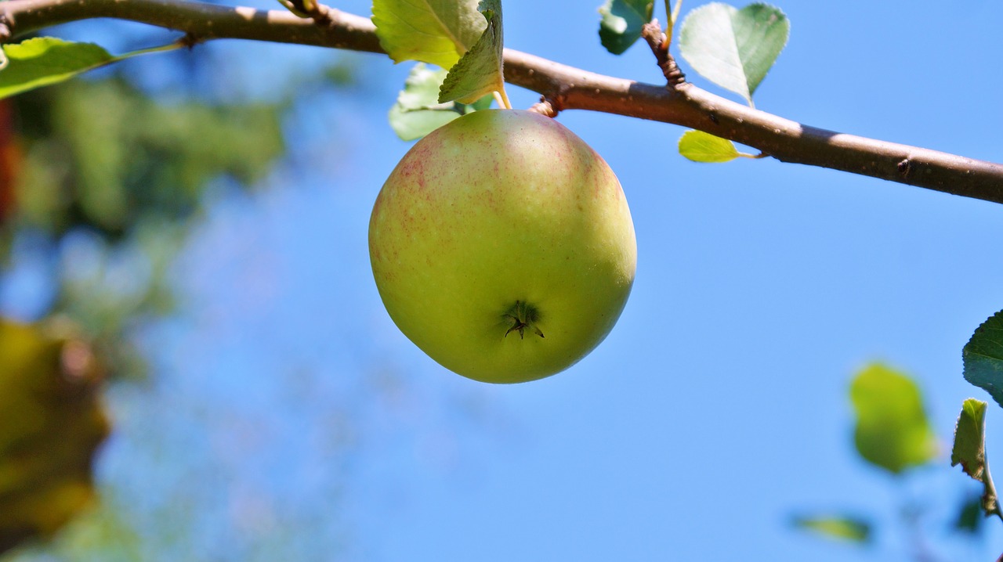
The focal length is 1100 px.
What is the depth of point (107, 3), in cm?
34.1
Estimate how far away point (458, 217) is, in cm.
29.8
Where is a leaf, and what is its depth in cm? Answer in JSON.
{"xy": [891, 419], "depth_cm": 40.1}
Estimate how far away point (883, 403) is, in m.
0.396
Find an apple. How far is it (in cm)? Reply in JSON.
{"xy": [504, 246], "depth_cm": 29.8}
